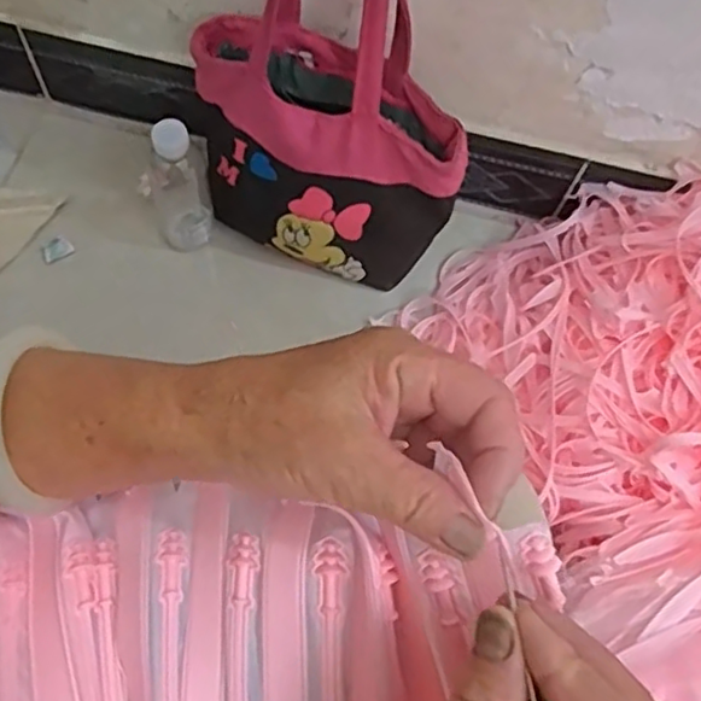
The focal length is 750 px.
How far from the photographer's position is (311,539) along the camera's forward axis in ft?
0.95

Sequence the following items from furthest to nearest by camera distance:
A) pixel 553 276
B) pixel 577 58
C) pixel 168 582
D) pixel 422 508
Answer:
1. pixel 553 276
2. pixel 577 58
3. pixel 168 582
4. pixel 422 508

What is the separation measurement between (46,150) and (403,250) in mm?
425

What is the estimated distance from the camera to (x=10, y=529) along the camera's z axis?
1.001ft

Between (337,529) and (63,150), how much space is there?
2.291 ft

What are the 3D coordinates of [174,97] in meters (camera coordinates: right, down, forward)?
(-0.191, -0.275, 0.799)

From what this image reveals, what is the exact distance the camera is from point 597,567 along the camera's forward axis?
1.998 ft

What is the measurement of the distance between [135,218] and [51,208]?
89 mm

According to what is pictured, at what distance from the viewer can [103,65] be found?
78.3cm

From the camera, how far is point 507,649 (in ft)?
0.74

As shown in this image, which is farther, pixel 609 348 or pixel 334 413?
pixel 609 348

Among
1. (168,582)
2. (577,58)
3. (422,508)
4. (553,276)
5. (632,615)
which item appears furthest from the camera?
(553,276)

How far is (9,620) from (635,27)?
1.991ft

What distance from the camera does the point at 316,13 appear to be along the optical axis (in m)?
0.66

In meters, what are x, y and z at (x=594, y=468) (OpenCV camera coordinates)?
(0.209, 0.101, 0.667)

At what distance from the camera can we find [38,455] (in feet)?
0.87

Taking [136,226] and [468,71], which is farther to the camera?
[136,226]

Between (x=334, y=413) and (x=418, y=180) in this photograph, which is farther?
(x=418, y=180)

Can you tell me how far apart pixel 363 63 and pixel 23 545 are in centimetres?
42.0

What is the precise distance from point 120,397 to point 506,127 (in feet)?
1.94

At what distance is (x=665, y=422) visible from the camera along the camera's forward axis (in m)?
0.66

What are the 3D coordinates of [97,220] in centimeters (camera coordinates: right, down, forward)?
(-27.6, -14.2, 80.0)

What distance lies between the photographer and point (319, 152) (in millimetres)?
643
